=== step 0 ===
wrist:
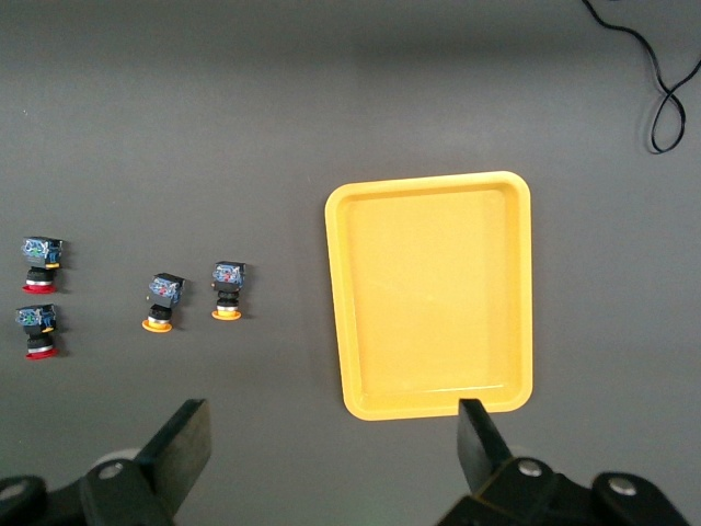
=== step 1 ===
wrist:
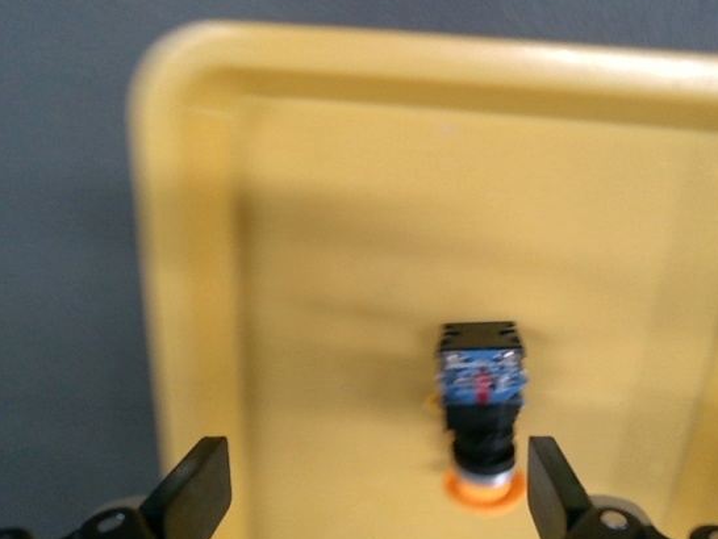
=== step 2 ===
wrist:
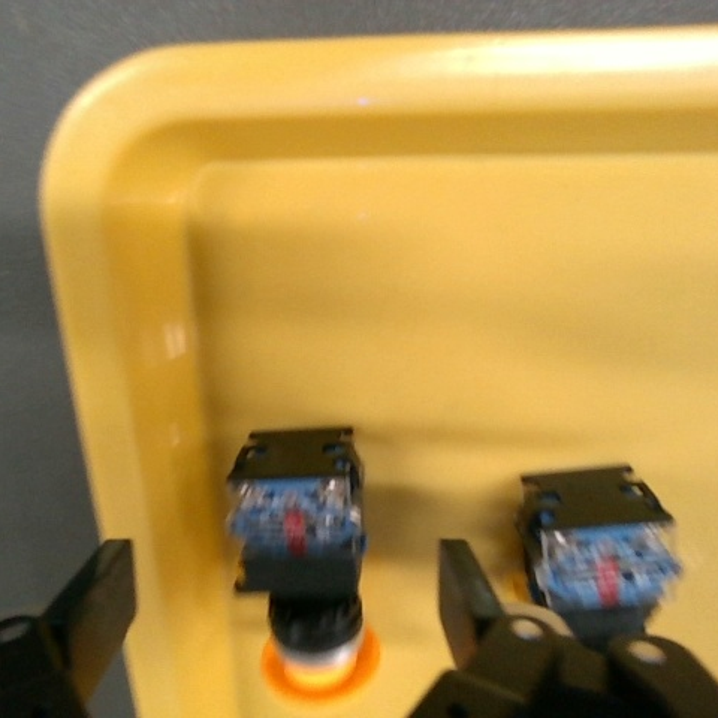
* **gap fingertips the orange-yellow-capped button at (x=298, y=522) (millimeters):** 22
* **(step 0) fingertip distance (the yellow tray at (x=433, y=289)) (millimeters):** 445
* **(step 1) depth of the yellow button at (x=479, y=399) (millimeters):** 207
